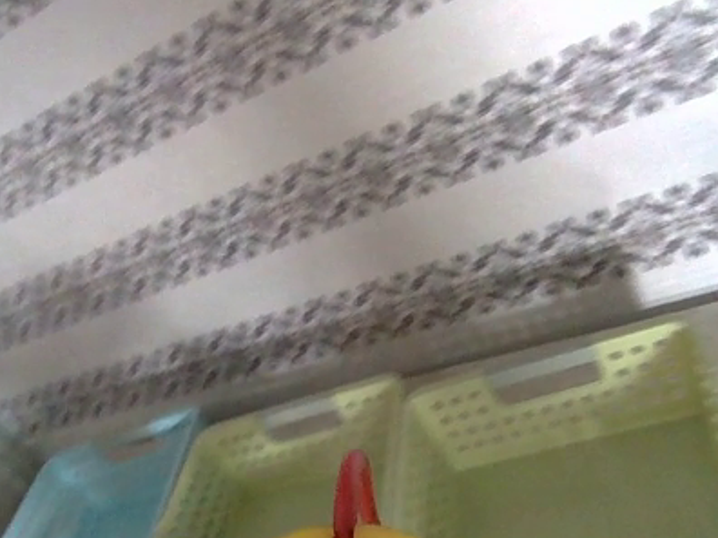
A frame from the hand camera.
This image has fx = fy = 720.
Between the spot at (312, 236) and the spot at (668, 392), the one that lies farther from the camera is the spot at (312, 236).
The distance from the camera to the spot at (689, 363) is 18.9 in.
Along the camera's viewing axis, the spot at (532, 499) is 20.1 in out.
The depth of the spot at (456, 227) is 24.0 in.
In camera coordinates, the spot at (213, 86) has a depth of 22.5 in.
